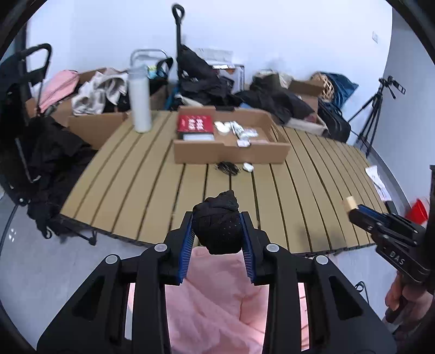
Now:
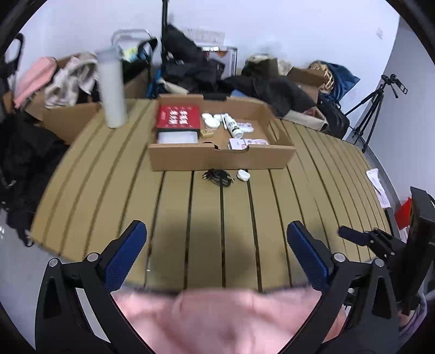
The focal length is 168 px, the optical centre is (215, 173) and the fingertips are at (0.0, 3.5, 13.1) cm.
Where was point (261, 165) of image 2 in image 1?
[263, 160]
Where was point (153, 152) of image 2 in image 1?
[177, 147]
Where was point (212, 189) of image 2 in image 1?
[223, 177]
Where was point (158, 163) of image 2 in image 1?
[180, 157]
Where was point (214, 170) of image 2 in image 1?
[225, 162]
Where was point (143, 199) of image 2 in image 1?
[168, 184]
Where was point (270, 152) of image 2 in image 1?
[269, 148]
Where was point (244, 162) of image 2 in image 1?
[248, 156]
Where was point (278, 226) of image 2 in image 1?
[277, 210]
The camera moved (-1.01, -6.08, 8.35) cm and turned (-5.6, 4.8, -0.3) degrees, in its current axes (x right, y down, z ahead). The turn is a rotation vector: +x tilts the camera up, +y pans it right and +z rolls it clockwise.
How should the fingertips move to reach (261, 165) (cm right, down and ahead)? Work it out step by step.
Match in image 1: (263, 160)
Lens distortion: small
Without the rotation = (263, 160) rotated by (5.6, -4.8, 0.3) degrees = (249, 144)
Parallax in y = 144 − 165 = -21 px
Pixels from centre = 144 − 173 = -29 px
Depth = (focal length × move down − pixels from centre × move ahead) / parallax = (168 × (-6.08) − (-29) × 8.35) / (-21) = (-1021.44 − (-242.15)) / (-21) = -779.29 / (-21) = 37.1 cm
Right of the camera ≈ 10.4 cm
Down from the camera ≈ -1.7 cm
From the fingertips = (right, down, depth) − fingertips = (10.4, -1.7, 37.1) − (0.0, 3.5, 13.1) = (10.4, -5.2, 24.0) cm
If I closed now, would that point be between the fingertips? no
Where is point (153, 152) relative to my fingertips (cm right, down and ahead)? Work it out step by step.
Match in image 1: (177, 147)
Lens distortion: small
Without the rotation = (177, 147) rotated by (5.6, -4.8, 0.3) degrees = (161, 129)
Parallax in y = 129 − 152 = -23 px
Pixels from centre = 129 − 173 = -44 px
Depth = (focal length × move down − pixels from centre × move ahead) / parallax = (168 × (-6.08) − (-44) × 8.35) / (-23) = (-1021.44 − (-367.4)) / (-23) = -654.04 / (-23) = 28.4 cm
Right of the camera ≈ -11.2 cm
Down from the camera ≈ -3.8 cm
From the fingertips = (right, down, depth) − fingertips = (-11.2, -3.8, 28.4) − (0.0, 3.5, 13.1) = (-11.2, -7.3, 15.3) cm
If I closed now, would that point be between the fingertips? no
